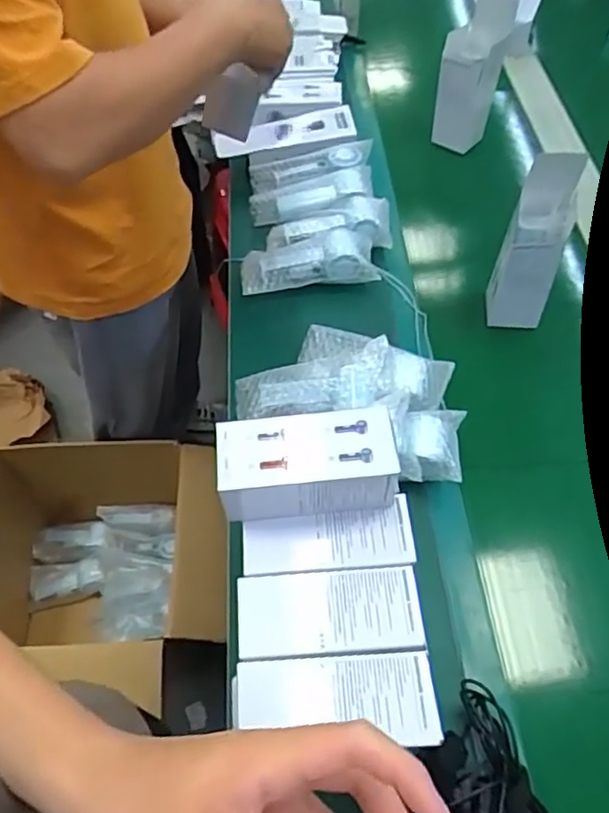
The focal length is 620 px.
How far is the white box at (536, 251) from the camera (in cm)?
85.8
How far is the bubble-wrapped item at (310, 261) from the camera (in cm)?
97.4
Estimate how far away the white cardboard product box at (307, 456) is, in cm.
59.0
